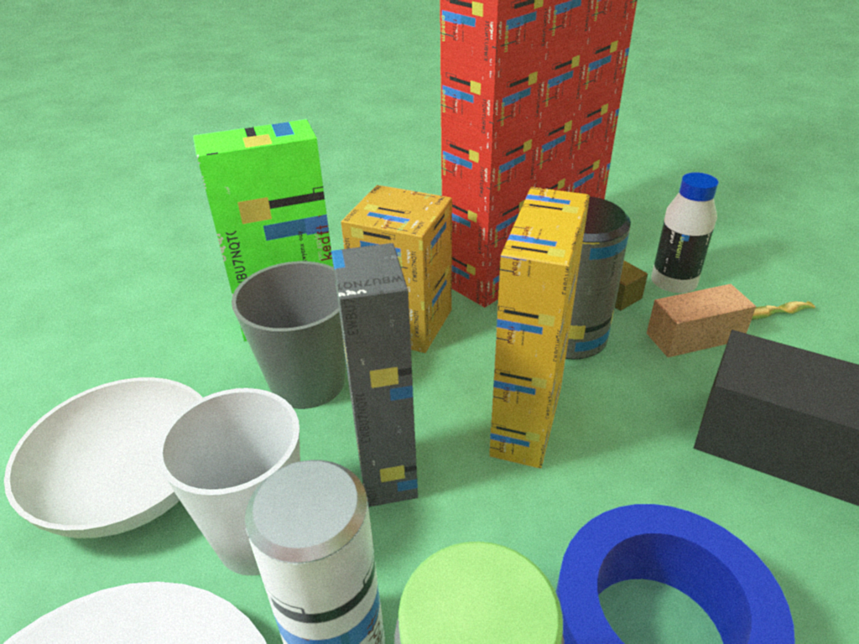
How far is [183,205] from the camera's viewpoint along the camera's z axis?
30.55 inches

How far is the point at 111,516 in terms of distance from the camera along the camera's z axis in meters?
0.436

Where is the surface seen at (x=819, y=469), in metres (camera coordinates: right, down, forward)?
(0.256, 0.097, 0.434)

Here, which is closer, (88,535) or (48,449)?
(88,535)

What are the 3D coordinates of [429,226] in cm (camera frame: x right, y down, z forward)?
(0.0, -7.2, 50.2)

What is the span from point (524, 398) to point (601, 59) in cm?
31.7

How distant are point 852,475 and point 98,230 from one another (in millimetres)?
740

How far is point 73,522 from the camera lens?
1.399 feet

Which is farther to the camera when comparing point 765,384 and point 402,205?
point 402,205

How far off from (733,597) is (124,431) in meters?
0.416

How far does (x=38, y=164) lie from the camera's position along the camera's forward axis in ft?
2.858

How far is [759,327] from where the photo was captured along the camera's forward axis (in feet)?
1.911

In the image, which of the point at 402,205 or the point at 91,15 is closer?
the point at 402,205

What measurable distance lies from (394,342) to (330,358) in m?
0.142

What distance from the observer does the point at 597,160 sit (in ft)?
2.087

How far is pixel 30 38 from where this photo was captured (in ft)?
4.374

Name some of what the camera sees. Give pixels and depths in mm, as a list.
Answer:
- cup [297, 351]: 466 mm

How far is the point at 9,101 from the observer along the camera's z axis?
105.9 cm
